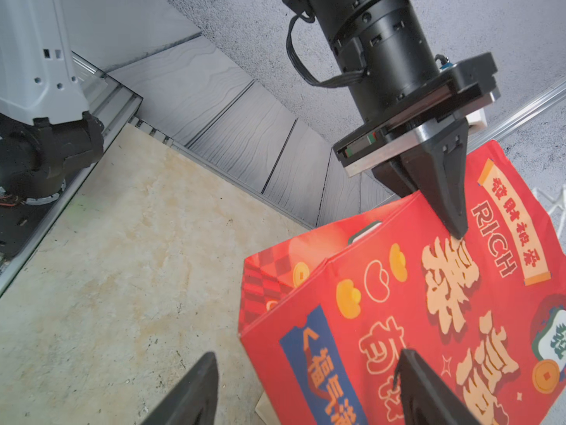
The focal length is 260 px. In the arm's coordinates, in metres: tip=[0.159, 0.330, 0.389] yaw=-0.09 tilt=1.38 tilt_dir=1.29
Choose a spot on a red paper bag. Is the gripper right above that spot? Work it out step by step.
Red paper bag: at (447, 323)
Where the gripper would land: (284, 368)
Offset right in the picture ~ 0.095 m
Offset up in the picture ~ 0.038 m
Picture right, in the arm's axes = (cos(yaw), sin(yaw)) = (cos(-0.09), sin(-0.09)) = (0.996, -0.090)
Picture up, in the arm's axes = (-sin(yaw), cos(yaw)) = (0.090, 0.996)
Move = offset right * picture right + offset up * picture up = 0.095 * (0.996, -0.090) + 0.038 * (0.090, 0.996) = (0.098, 0.029) m
Target = tip + move = (0.159, 0.330) + (0.098, 0.029) = (0.257, 0.359) m
Distance to move = sqrt(0.098**2 + 0.029**2) = 0.102 m
Lined up (within 0.02 m)? 0.102 >= 0.02, so no
